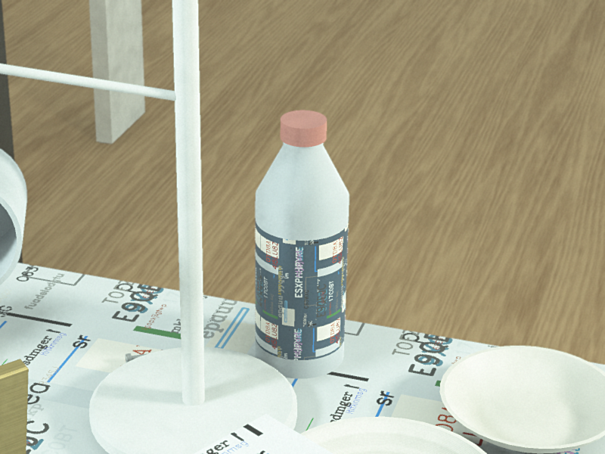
Q1. Please work out how wide the bottle is.
a) 28 millimeters
b) 6 millimeters
c) 62 millimeters
d) 13 millimeters
A1. c) 62 millimeters

Q2. How long is the bottle in actual size?
a) 94 millimeters
b) 719 millimeters
c) 365 millimeters
d) 185 millimeters
A2. d) 185 millimeters

Q3. What's the length of the vector from the bowl at (527,398) to the bottle at (301,253)?
a) 181 millimeters
b) 73 millimeters
c) 115 millimeters
A3. a) 181 millimeters

